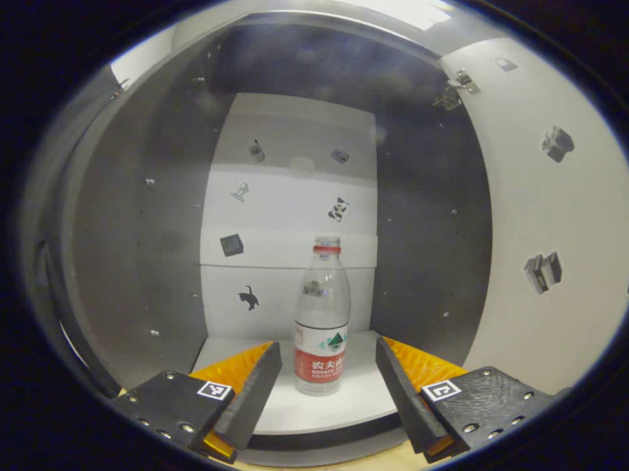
Depth reading at the spot at pixel (436,129)? A rough figure will do. Use a full sentence. -> Relative to the camera, the spot at pixel (436,129) sits at a depth of 261 mm.
Give me the range from the camera to the spot at pixel (189,248). A rough figure will do. Use a full sentence. -> The camera depth at the spot at pixel (189,248) is 286 mm.
Say the depth of the spot at pixel (214,265). A rough figure will do. Use a full sentence. -> The spot at pixel (214,265) is at a depth of 353 mm.
depth of the spot at pixel (303,151)
A rough figure will do. Use a full sentence. -> As far as I can tell, the spot at pixel (303,151) is 415 mm from the camera.
what depth is the spot at pixel (284,190) at
A rough figure will do. Use a full sentence. -> The spot at pixel (284,190) appears at a camera distance of 399 mm.
Give the 3D distance separating the spot at pixel (189,248) and the spot at pixel (214,265). A rough figure will do. Use a full sentence. -> distance from the spot at pixel (189,248) to the spot at pixel (214,265) is roughly 78 mm
